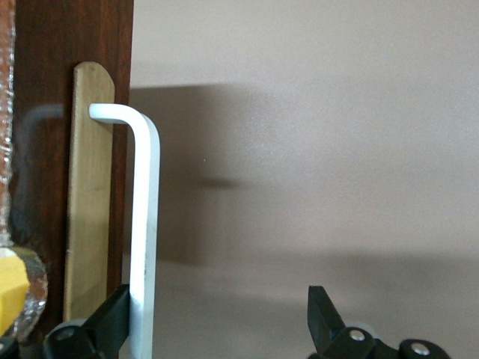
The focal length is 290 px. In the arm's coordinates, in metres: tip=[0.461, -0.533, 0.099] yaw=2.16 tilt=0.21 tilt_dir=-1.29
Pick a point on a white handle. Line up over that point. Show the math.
White handle: pixel (145, 224)
Going straight down, the gripper lands at: (254, 245)
Error right in the image ≈ -0.026 m
Error up in the image ≈ 0.045 m
Image right, in the arm's axes = (cos(yaw), sin(yaw)) = (cos(2.16), sin(2.16)) = (-0.556, 0.831)
Image up, in the arm's axes = (-sin(yaw), cos(yaw)) = (-0.831, -0.556)
Move = error right * image right + error up * image up = -0.026 * (-0.556, 0.831) + 0.045 * (-0.831, -0.556) = (-0.023, -0.047) m
Goal = tip + move = (0.461, -0.533) + (-0.023, -0.047) = (0.438, -0.580) m
Length of the move = sqrt((-0.023)^2 + (-0.047)^2) = 0.052 m
Already lined up (within 0.02 m)? 0.052 >= 0.02, so no
